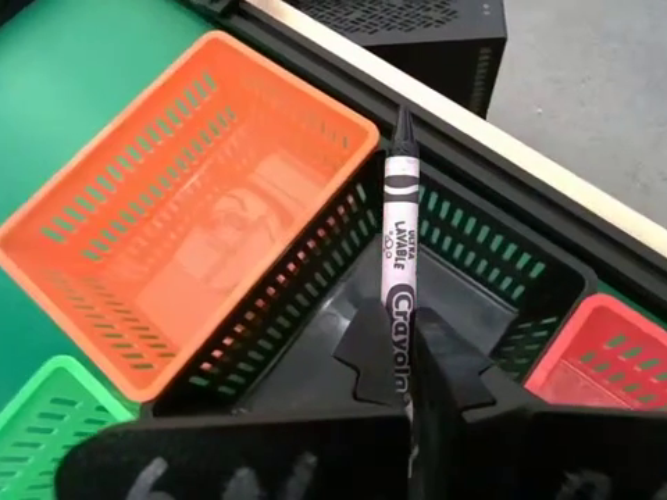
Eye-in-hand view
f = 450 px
How much distance separates the camera from the black basket at (464, 278)?
(a) 0.23 m
(b) 0.11 m
Answer: a
In this picture, how far from the camera is the spot at pixel (656, 34)?
(a) 2.39 m
(b) 1.17 m
(c) 3.42 m
(d) 1.68 m
Answer: b
How far are the black basket at (464, 278) and the spot at pixel (195, 64) from each other?
(a) 0.12 m
(b) 0.41 m
(c) 0.27 m
(d) 0.18 m
Answer: d
From this vantage point, how far off is the spot at pixel (378, 234)?
(a) 0.04 m
(b) 0.07 m
(c) 0.13 m
(d) 0.24 m
Answer: d
how far between the spot at pixel (260, 139) and the spot at pixel (260, 75)
(a) 0.05 m
(b) 0.09 m
Answer: a
How far is the spot at pixel (166, 157) from where the picture was taken?
(a) 1.83 m
(b) 0.25 m
(c) 0.49 m
(d) 0.95 m
Answer: b
Compute the depth of the spot at pixel (195, 64) in camera coordinates.
(a) 0.24 m
(b) 1.02 m
(c) 0.49 m
Answer: a
